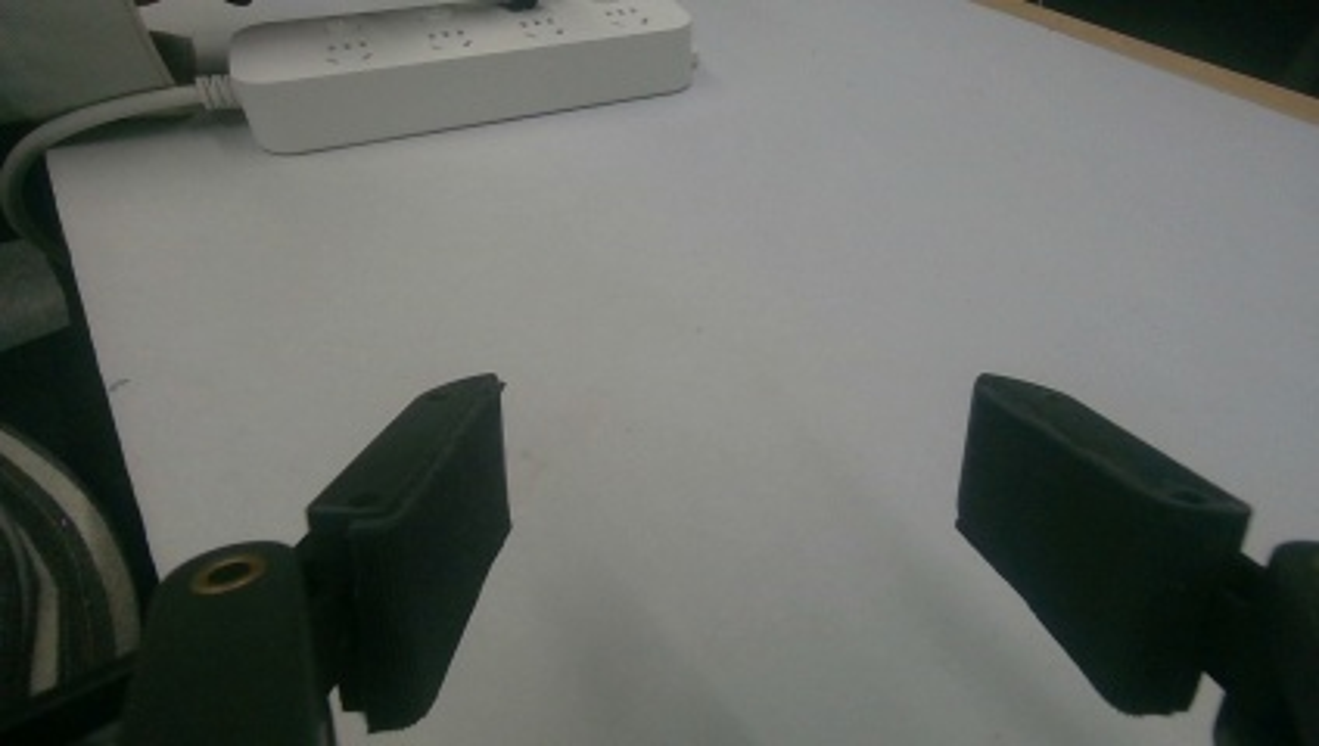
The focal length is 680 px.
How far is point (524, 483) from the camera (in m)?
0.177
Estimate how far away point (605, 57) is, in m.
0.310
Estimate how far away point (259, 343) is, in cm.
20.8
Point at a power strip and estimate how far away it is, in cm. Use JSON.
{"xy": [377, 76], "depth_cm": 27.8}
